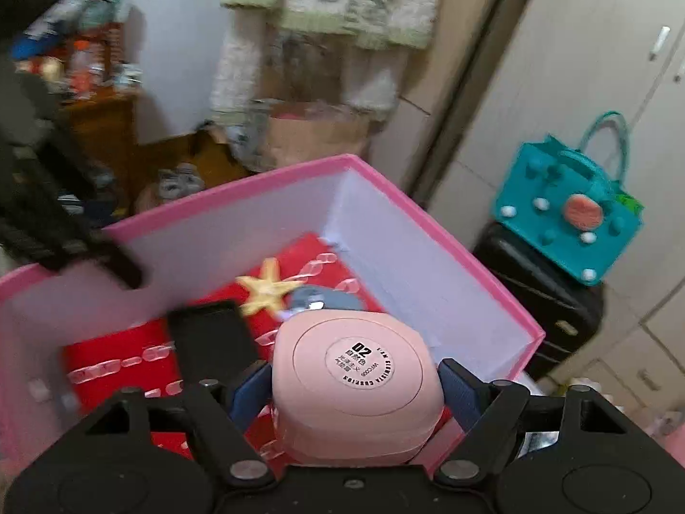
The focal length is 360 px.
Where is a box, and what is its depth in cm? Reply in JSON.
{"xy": [310, 167], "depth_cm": 26.4}
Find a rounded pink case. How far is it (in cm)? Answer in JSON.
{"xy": [353, 376], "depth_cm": 12.9}
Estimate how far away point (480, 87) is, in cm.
80.2
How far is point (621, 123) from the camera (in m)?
0.587
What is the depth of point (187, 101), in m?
1.265
